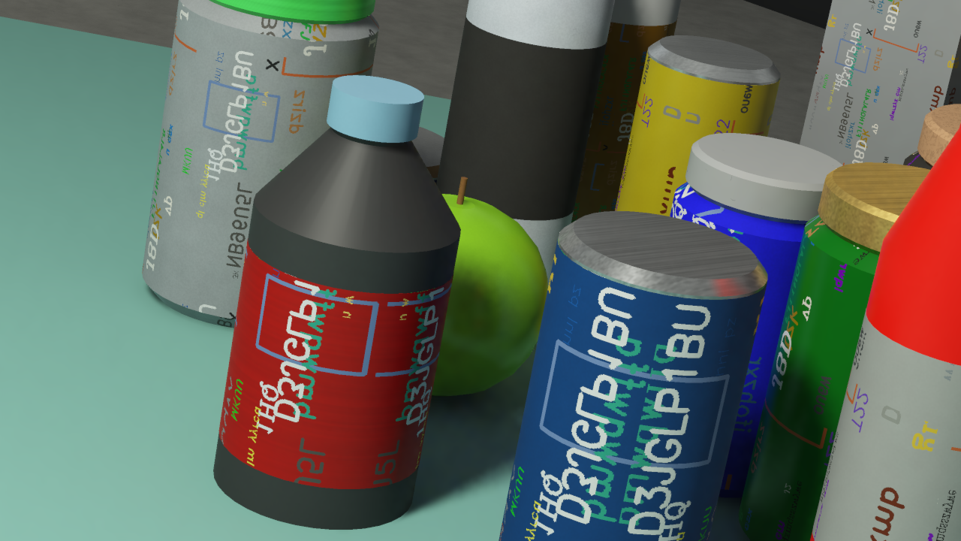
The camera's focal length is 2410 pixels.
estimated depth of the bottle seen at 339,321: 771 millimeters
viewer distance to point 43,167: 1091 millimeters
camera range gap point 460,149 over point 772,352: 158 millimeters
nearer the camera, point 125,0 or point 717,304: point 717,304
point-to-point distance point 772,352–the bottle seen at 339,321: 170 millimeters
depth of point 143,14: 3830 millimeters
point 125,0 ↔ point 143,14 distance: 80 millimeters
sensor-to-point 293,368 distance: 779 millimeters
